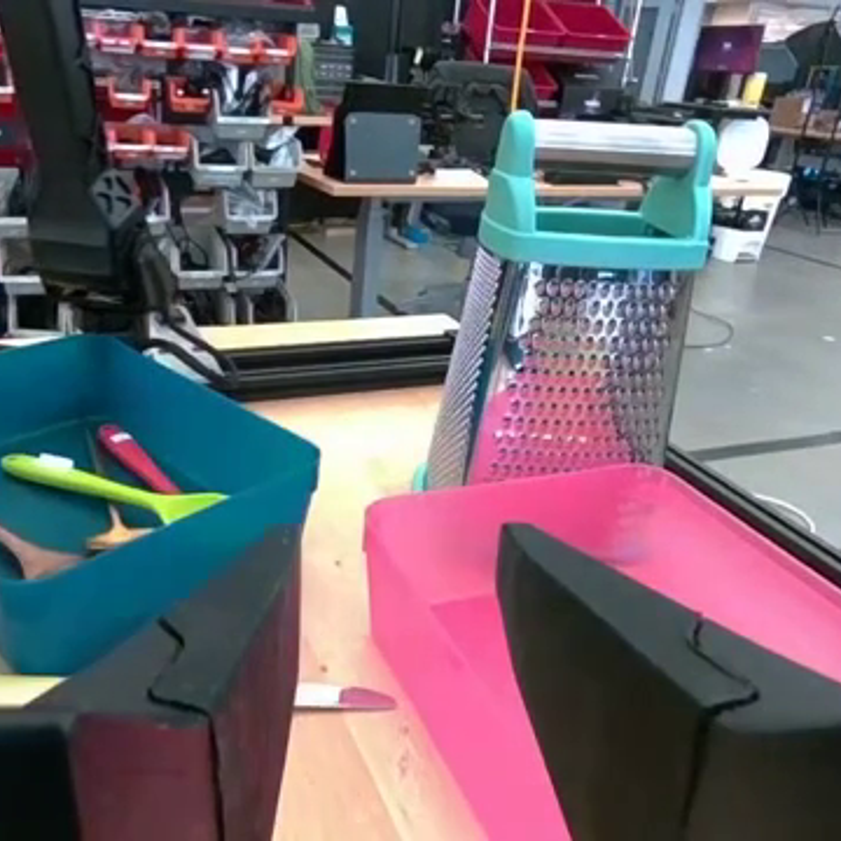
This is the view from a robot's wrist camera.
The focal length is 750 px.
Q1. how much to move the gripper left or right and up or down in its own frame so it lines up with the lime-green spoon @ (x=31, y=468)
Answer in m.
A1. Left by 0.198 metres / down by 0.141 metres.

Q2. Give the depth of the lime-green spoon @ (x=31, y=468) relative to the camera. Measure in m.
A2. ~0.478 metres.

